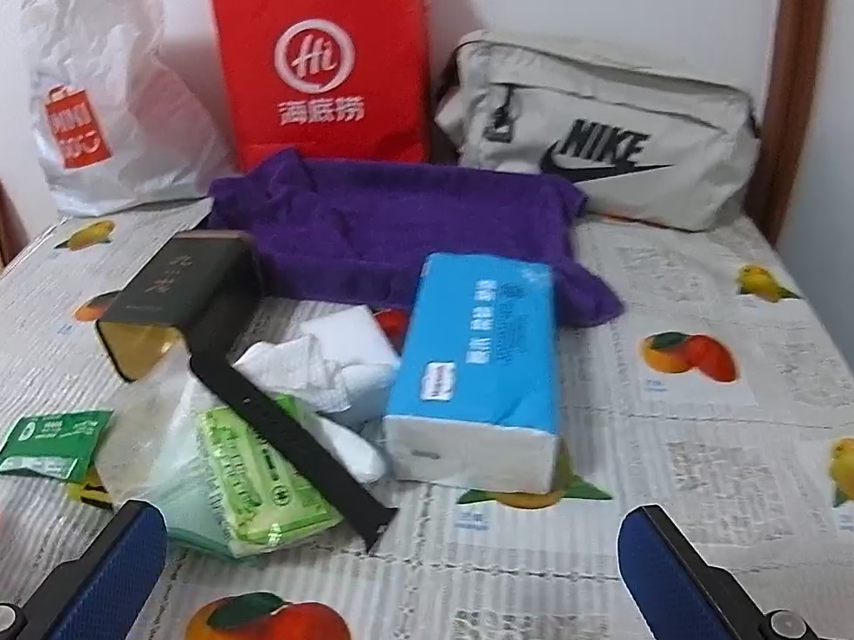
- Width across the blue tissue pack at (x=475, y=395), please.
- Measured across, the blue tissue pack at (x=475, y=395) comes to 85 mm.
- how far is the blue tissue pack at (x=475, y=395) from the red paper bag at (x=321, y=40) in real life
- The segment joining the red paper bag at (x=321, y=40) and the blue tissue pack at (x=475, y=395) has a length of 442 mm.
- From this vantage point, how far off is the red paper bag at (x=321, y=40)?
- The distance between the lens and the red paper bag at (x=321, y=40) is 499 mm.
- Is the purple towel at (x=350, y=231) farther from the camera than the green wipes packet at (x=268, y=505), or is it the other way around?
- Seen from the camera, of the purple towel at (x=350, y=231) and the green wipes packet at (x=268, y=505) the further one is the purple towel.
